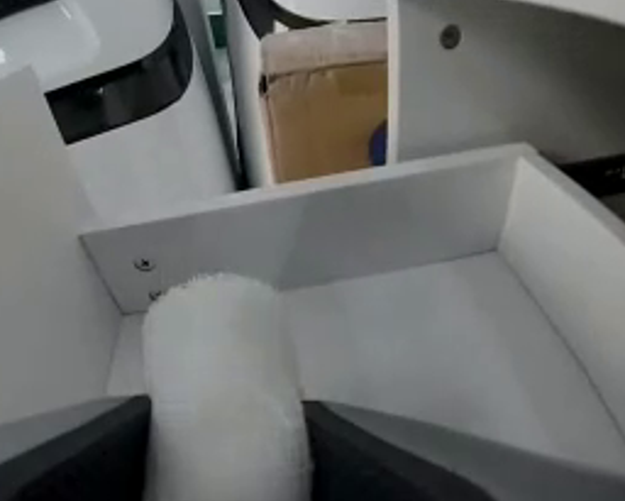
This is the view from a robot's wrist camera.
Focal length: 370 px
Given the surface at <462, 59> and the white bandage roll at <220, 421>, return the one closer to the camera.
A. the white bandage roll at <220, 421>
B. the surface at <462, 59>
A
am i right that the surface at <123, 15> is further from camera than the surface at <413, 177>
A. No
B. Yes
B
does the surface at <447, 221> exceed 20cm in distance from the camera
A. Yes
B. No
A
